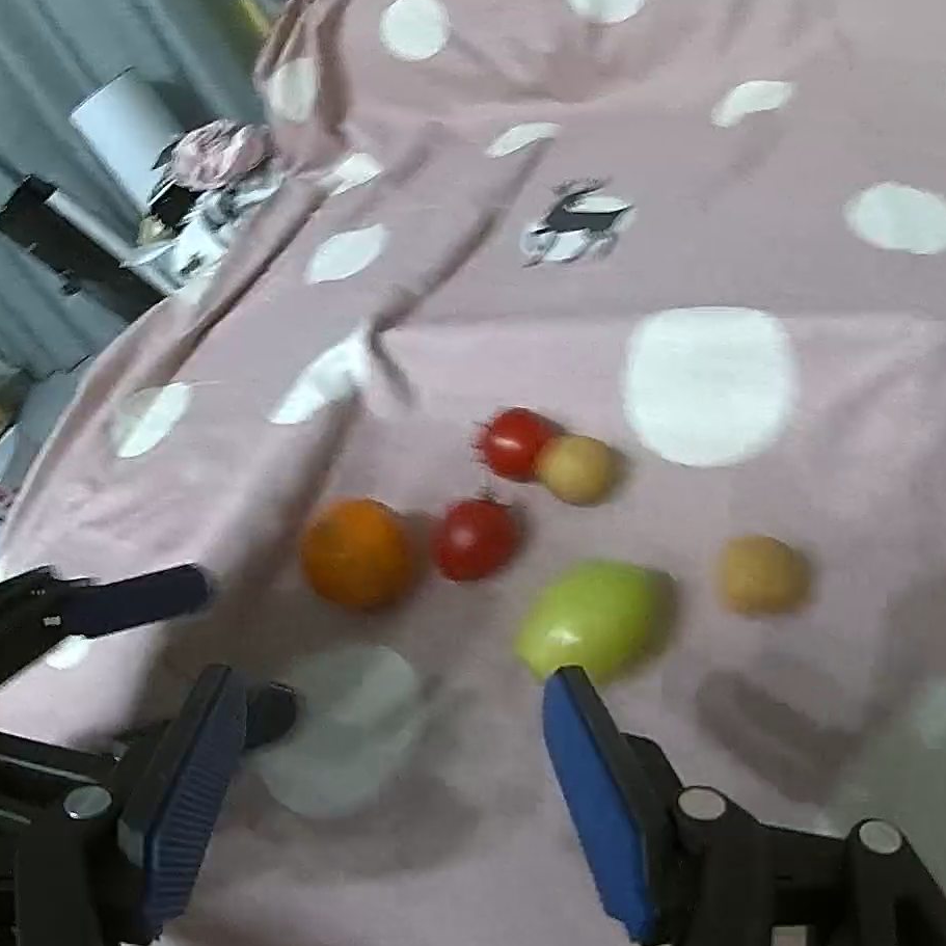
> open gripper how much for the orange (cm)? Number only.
4.2
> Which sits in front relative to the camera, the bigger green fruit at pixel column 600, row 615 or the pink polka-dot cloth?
bigger green fruit
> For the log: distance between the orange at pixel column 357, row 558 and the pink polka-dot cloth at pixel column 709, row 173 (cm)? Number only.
31.9
